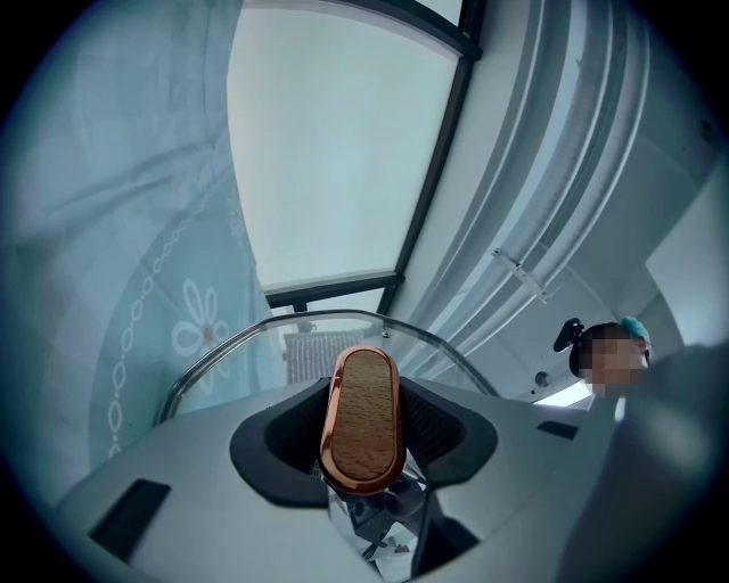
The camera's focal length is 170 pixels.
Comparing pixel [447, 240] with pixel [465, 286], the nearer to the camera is pixel [447, 240].
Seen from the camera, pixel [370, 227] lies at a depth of 1.10 m.
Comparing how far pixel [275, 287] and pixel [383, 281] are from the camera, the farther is pixel [383, 281].
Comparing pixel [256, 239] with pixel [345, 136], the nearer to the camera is pixel [345, 136].
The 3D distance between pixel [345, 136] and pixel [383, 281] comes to 1.05 m.
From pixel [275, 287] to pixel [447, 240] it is 1.20 m.
